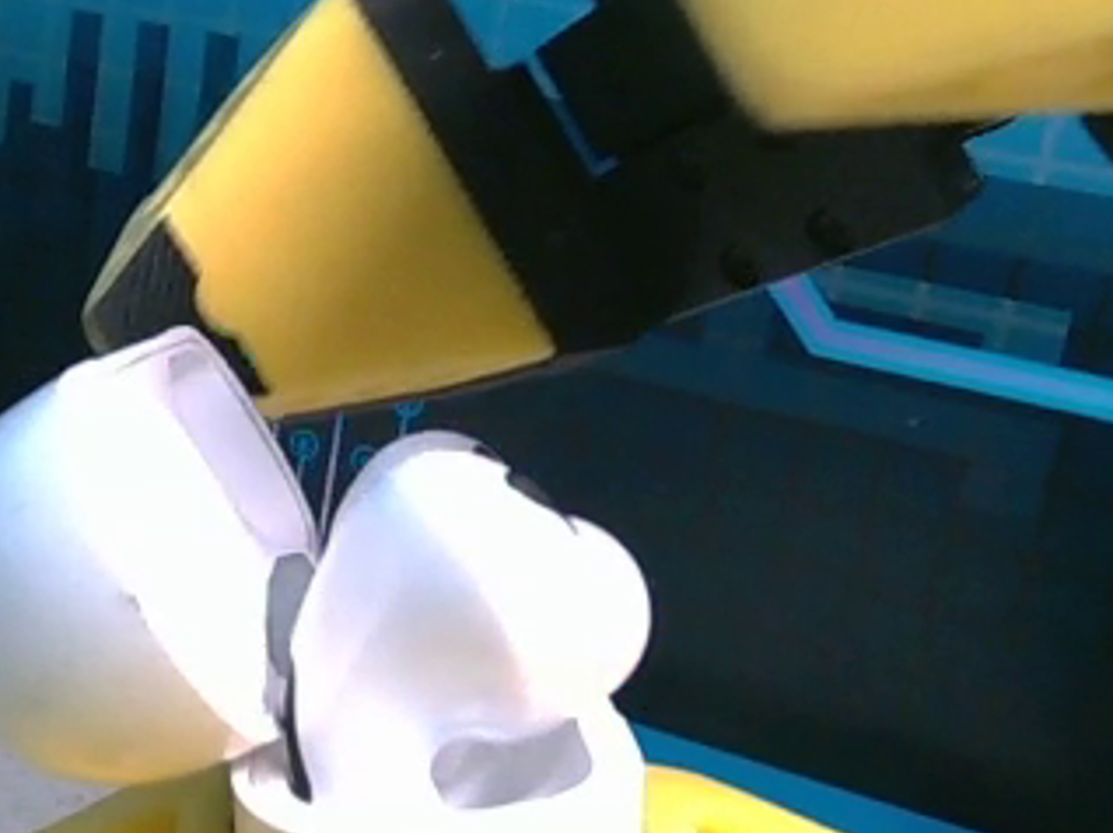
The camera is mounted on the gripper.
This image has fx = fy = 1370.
**What's the white earbud at column 474, row 617's width?**
That'd be about 1.6 cm.

**Estimate depth: the white earbud at column 474, row 617.**
Depth: 7.0 cm.

